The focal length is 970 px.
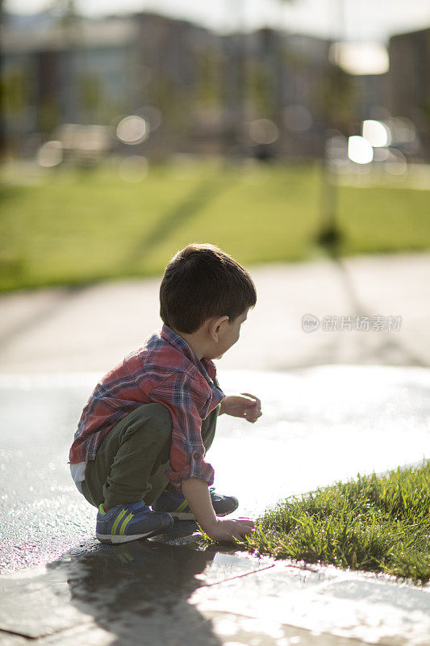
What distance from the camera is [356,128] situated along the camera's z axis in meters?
51.9

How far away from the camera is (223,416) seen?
187 inches

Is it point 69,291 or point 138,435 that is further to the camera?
point 69,291

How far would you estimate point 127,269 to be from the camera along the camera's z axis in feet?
36.8

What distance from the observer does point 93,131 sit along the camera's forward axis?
52125 mm

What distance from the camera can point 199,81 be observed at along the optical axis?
171 feet

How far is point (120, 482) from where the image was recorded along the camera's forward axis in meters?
2.91

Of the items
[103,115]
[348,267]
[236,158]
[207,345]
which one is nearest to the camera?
[207,345]

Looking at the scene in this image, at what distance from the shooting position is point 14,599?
2.53 meters

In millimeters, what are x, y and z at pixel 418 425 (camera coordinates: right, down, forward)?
(942, 477, 4492)

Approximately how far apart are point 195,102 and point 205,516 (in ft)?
159

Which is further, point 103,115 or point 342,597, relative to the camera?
point 103,115

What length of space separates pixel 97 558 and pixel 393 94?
7506 centimetres

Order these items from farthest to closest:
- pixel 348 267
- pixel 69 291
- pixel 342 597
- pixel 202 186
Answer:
1. pixel 202 186
2. pixel 348 267
3. pixel 69 291
4. pixel 342 597

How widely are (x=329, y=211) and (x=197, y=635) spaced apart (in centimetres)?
1462

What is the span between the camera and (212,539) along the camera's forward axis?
2.97m

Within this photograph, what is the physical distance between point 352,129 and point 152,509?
144 ft

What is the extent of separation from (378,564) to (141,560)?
68 cm

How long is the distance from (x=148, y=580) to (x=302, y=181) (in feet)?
73.1

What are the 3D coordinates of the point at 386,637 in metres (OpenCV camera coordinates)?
(0.40, 0.73, 2.24)

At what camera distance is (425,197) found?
802 inches

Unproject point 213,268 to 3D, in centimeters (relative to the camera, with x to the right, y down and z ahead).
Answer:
(0, -16, 288)

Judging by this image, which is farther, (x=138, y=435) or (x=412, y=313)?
(x=412, y=313)
